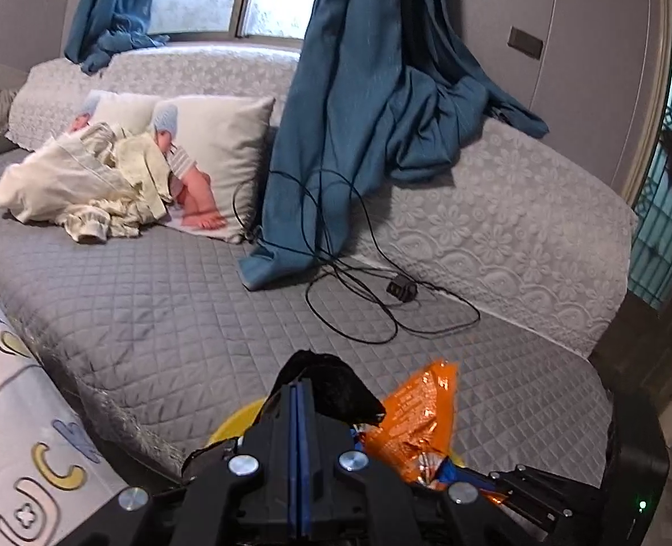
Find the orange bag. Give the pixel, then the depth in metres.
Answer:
[417,417], 0.211 metres

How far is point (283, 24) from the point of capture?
1249 mm

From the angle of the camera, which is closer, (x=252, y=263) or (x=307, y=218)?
(x=252, y=263)

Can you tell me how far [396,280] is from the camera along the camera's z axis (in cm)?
79.8

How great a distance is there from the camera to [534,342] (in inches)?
31.12

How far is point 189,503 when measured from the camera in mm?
57

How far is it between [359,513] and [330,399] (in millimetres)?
72

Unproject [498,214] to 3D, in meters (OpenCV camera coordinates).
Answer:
(0.404, -0.151, 0.794)

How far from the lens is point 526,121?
839 mm

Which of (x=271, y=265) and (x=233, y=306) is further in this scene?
(x=271, y=265)

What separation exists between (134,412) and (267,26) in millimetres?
1565

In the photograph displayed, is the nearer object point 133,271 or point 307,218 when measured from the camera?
point 133,271

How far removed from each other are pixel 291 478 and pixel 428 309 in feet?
2.445

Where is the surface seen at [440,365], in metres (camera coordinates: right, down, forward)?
(0.071, 0.060, 0.221)

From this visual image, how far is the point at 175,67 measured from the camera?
95.8cm

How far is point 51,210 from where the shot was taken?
0.636m

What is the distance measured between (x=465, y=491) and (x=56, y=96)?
6.038 ft

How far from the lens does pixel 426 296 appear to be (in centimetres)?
82.9
